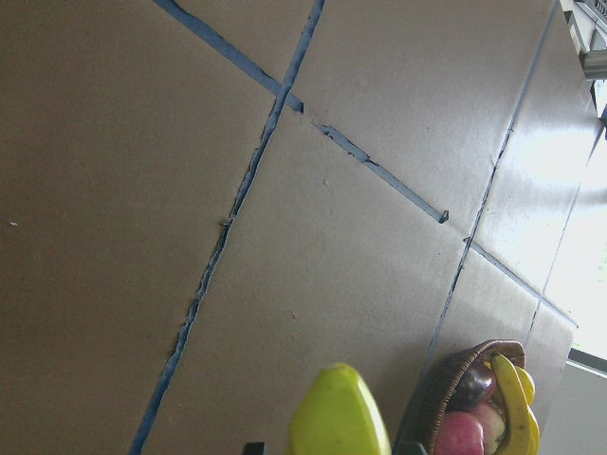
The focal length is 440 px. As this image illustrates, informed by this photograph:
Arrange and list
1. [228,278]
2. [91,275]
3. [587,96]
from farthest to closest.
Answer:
[587,96] > [228,278] > [91,275]

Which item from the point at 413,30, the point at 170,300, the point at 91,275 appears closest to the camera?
the point at 91,275

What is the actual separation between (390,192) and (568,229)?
666mm

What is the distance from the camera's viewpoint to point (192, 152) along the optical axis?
0.981ft

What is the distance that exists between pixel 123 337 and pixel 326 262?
19.3 centimetres

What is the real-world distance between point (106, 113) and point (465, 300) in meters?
0.554

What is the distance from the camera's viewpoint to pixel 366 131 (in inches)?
16.50

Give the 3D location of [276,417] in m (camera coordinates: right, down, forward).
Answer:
(-0.026, 0.177, 0.415)

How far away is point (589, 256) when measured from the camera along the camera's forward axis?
1.113 metres

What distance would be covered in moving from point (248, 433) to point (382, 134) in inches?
12.12

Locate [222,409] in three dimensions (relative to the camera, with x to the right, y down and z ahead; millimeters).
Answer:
(-68, 149, 366)

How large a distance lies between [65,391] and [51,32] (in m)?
0.209

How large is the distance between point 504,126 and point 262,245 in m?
0.440

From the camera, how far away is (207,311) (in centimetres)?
33.5

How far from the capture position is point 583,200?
0.969 m

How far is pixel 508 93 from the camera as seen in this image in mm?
610

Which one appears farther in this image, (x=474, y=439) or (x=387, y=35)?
(x=474, y=439)

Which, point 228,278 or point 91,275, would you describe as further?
point 228,278

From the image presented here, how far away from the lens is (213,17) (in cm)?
29.0

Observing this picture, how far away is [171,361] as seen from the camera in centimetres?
32.2

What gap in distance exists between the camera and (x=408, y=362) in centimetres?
56.8

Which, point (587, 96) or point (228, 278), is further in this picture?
point (587, 96)

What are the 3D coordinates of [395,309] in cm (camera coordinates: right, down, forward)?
(10.7, 9.4, 52.0)
